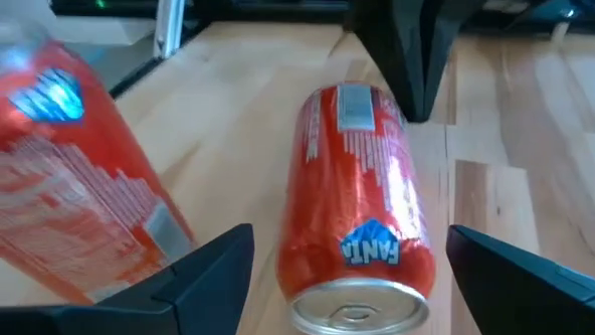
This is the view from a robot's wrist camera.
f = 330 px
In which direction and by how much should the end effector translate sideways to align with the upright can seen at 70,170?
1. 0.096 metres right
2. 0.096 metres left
2
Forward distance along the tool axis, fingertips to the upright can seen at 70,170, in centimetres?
0.6 centimetres
